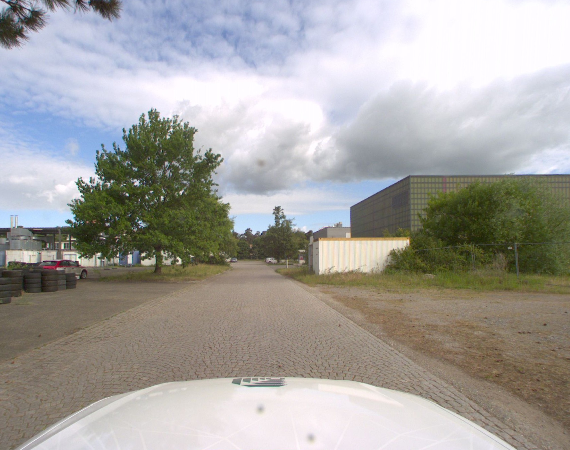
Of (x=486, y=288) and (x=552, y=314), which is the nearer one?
(x=552, y=314)

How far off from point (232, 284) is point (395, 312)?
1215cm

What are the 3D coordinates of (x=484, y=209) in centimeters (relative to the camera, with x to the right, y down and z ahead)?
(1261, -88, 2237)

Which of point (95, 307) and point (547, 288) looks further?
point (547, 288)

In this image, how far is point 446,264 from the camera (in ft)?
69.1

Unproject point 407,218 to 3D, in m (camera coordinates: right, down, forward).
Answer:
(13.61, -0.55, 38.63)

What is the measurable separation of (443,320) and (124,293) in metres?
12.6

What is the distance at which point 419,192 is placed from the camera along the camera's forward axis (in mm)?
38040

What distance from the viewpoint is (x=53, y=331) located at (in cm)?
628

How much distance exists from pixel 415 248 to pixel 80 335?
22.1 meters

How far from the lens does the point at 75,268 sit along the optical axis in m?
21.7

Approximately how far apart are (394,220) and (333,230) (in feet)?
126

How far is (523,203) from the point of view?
869 inches

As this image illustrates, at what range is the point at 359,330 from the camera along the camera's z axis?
680cm

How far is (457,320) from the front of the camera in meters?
7.98

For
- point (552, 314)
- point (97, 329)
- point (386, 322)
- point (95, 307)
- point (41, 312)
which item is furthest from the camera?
point (95, 307)

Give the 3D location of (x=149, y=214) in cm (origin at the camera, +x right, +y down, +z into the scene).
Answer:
(-873, -63, 2016)

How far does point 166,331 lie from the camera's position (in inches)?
256

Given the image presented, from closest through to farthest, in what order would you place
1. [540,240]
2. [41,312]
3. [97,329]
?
[97,329] → [41,312] → [540,240]

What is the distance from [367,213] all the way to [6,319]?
48756 mm

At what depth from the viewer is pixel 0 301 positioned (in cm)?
920

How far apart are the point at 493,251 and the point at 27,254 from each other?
64.9 m

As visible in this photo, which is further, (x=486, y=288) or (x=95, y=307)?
(x=486, y=288)
